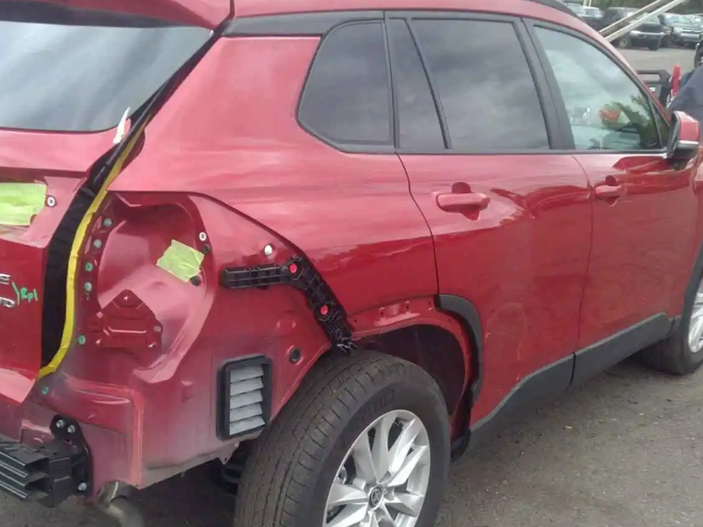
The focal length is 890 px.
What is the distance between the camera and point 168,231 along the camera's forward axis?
2099 mm

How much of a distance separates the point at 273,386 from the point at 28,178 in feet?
2.62

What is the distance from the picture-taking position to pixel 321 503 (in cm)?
244

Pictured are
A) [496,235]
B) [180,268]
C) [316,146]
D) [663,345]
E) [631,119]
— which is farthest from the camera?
[663,345]

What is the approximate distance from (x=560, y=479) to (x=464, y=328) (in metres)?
1.15

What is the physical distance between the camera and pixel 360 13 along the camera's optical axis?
8.99 feet

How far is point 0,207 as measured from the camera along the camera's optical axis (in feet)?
7.01

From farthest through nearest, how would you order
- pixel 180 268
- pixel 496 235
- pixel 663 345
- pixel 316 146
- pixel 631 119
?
pixel 663 345 → pixel 631 119 → pixel 496 235 → pixel 316 146 → pixel 180 268

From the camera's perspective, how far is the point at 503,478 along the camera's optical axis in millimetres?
3716

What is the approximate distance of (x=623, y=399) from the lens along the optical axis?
15.1ft

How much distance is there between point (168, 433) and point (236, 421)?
0.62ft

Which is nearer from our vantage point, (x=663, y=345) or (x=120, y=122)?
(x=120, y=122)

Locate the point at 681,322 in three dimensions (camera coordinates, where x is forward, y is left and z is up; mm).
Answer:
(4611, -1655, -305)

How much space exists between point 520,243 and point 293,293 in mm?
1088

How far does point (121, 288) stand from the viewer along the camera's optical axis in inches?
80.7

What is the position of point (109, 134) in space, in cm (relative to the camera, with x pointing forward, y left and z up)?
(213, 58, 31)

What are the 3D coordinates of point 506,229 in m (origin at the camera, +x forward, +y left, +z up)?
(3.01, -0.51, 0.11)

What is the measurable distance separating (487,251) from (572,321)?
0.80 m

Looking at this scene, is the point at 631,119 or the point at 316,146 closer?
the point at 316,146

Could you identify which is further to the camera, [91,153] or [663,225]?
[663,225]

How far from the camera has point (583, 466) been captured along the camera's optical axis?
3.88m

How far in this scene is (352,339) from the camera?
2506mm

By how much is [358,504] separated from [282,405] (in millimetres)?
490
